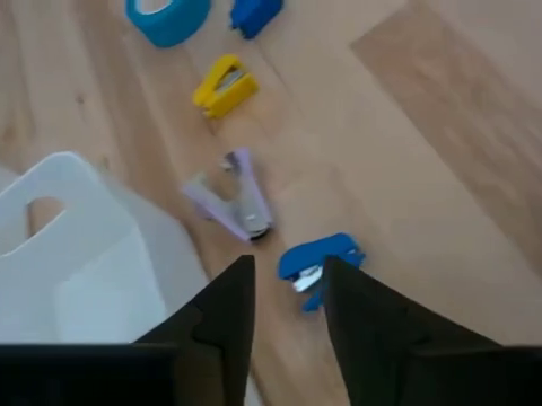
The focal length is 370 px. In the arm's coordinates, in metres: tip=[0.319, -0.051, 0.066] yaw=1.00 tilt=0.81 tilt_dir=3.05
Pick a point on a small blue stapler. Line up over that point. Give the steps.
Small blue stapler: pixel (302, 261)
Spot straight below the gripper: (349, 295)
Gap right in the image ≈ -0.017 m
Gap up in the image ≈ 0.015 m
Image right, in the arm's axes = (cos(yaw), sin(yaw)) = (cos(1.00), sin(1.00)) = (0.540, 0.841)
Image up, in the arm's axes = (-sin(yaw), cos(yaw)) = (-0.841, 0.540)
Move = gap right × image right + gap up × image up = -0.017 × (0.540, 0.841) + 0.015 × (-0.841, 0.540) = (-0.022, -0.006) m
Target = tip + move = (0.319, -0.051) + (-0.022, -0.006) = (0.297, -0.057) m
Length of the move = √((-0.022)² + (-0.006)²) = 0.023 m
Already lined up (within 0.02 m)? 0.023 ≥ 0.02, so no
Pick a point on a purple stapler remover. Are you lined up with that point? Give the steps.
Purple stapler remover: pixel (241, 213)
Spot straight below the gripper: (349, 295)
Gap right in the image ≈ -0.051 m
Gap up in the image ≈ 0.044 m
Image right, in the arm's axes = (cos(yaw), sin(yaw)) = (cos(1.00), sin(1.00)) = (0.540, 0.841)
Image up, in the arm's axes = (-sin(yaw), cos(yaw)) = (-0.841, 0.540)
Move = gap right × image right + gap up × image up = -0.051 × (0.540, 0.841) + 0.044 × (-0.841, 0.540) = (-0.065, -0.019) m
Target = tip + move = (0.319, -0.051) + (-0.065, -0.019) = (0.254, -0.070) m
Length of the move = √((-0.065)² + (-0.019)²) = 0.068 m
Lined up (within 0.02 m)? 0.068 ≥ 0.02, so no
